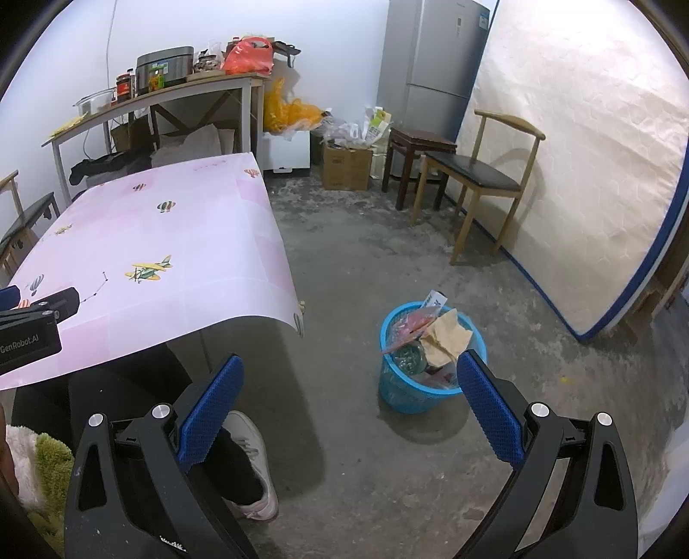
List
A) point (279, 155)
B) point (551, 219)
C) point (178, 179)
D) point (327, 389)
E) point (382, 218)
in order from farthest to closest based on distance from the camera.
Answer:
point (279, 155) → point (382, 218) → point (551, 219) → point (327, 389) → point (178, 179)

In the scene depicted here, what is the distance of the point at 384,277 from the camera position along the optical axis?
3.290 feet

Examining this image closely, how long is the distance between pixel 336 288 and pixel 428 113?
4.656 feet

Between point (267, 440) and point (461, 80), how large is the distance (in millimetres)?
2157

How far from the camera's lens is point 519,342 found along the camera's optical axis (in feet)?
2.71

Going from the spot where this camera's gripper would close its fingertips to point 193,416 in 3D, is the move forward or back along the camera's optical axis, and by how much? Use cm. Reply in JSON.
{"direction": "back", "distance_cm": 6.4}

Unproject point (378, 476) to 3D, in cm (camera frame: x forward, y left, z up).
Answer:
(48.6, -6.1, -44.4)

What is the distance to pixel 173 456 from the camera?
0.05 m

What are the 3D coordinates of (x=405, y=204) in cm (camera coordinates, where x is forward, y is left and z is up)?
(151.1, -32.0, 46.5)

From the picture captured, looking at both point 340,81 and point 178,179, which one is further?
point 340,81

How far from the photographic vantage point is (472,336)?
567 mm

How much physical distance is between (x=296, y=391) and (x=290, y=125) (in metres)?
1.65

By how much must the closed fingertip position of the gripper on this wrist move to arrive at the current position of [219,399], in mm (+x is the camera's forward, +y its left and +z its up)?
(-45, 52, -8)

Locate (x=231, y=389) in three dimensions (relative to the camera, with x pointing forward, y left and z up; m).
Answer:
(0.096, 0.050, -0.044)

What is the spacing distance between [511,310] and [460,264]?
12.54 inches

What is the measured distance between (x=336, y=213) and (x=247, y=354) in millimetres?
885

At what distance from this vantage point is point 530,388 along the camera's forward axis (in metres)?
0.68

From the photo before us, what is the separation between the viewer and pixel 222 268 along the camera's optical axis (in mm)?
261

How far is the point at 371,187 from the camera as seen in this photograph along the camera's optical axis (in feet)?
5.42

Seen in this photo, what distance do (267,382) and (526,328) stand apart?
3.102ft

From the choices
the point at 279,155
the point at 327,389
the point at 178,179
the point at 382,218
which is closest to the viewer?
the point at 178,179

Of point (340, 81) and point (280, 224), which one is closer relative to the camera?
point (280, 224)

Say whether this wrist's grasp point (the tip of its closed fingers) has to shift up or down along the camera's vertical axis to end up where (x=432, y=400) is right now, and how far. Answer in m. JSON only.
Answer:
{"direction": "down", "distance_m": 0.228}

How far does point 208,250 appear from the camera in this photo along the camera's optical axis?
286 millimetres

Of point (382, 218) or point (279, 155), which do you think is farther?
point (279, 155)

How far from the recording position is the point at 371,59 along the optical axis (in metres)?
1.58

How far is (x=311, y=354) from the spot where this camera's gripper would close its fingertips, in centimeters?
62.5
